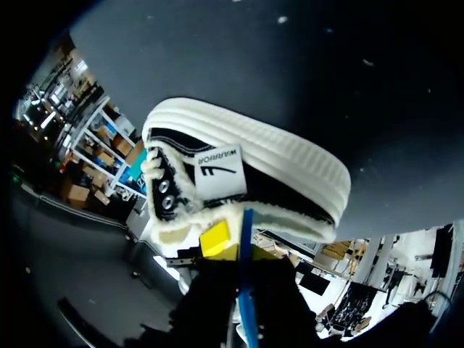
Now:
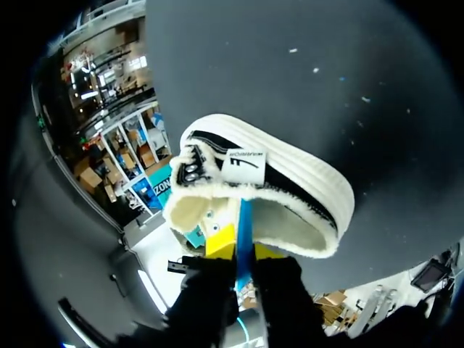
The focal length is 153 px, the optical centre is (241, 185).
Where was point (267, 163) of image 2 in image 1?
[244, 162]
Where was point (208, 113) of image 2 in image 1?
[160, 100]
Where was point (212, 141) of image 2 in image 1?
[174, 139]
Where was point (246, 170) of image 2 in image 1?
[222, 178]
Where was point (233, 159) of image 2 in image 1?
[204, 168]
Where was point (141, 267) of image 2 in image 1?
[155, 252]
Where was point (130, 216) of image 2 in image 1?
[128, 208]
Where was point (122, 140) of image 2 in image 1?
[93, 142]
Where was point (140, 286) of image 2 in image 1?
[160, 271]
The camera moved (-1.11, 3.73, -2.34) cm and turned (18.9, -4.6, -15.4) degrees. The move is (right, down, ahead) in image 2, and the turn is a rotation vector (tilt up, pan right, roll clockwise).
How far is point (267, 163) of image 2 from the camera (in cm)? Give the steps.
Same point in image 1: (244, 162)
Lens distortion: small
With the camera's turn undone = (244, 162) rotated by (-18.9, 4.6, 15.4) degrees = (256, 216)
Parallax in y = 216 - 163 = 53 px
Pixels from centre = 216 - 185 = 31 px
Depth = (focal length * move down - pixels from centre * move ahead) / parallax = (153 * 3.73 - 31 * (-2.34)) / 53 = (570.69 - (-72.54)) / 53 = 643.23 / 53 = 12.1 cm
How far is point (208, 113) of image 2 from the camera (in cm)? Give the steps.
Same point in image 1: (160, 100)
Lens distortion: too large to triangulate
Estimated depth ≈ 21.2 cm
